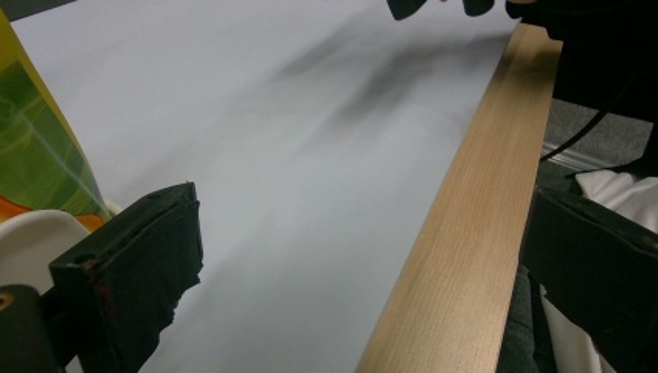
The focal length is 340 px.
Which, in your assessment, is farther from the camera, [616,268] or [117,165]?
[117,165]

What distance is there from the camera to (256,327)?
0.502 ft

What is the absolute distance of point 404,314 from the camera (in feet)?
0.576

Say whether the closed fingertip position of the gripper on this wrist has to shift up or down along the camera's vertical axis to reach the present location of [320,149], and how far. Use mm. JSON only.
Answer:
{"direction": "up", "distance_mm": 33}

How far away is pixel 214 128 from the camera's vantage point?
9.89 inches

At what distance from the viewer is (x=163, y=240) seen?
7.0 centimetres

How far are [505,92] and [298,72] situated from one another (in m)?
0.198

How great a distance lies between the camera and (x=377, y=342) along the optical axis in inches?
6.52

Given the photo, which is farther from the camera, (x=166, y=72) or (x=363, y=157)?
(x=166, y=72)

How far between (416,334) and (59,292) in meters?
0.155

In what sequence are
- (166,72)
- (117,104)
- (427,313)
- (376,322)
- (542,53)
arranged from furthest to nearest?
(542,53)
(166,72)
(117,104)
(427,313)
(376,322)

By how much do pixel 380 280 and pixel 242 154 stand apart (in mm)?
126

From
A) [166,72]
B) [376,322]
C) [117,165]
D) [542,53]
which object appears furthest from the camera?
[542,53]

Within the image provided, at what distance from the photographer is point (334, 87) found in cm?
29.0

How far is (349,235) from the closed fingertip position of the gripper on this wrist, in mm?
78

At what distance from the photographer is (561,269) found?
0.251 feet

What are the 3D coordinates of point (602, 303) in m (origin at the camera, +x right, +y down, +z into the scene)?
(0.055, 0.024, 0.068)

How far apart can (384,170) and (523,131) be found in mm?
146

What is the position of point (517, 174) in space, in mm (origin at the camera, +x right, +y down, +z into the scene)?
(140, -9, 249)

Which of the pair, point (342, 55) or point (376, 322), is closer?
point (376, 322)

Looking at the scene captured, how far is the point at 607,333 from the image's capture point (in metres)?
0.067

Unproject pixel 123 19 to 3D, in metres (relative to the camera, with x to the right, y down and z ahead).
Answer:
(-0.240, -0.195, 0.390)

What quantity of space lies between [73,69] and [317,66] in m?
0.227

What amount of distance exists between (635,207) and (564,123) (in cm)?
114.9

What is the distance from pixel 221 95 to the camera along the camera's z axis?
28.1 centimetres

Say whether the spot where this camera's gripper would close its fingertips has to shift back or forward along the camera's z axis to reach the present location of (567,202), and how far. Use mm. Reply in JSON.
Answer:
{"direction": "back", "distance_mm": 38}

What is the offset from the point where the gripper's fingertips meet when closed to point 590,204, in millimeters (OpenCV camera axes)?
(50, -4, -38)
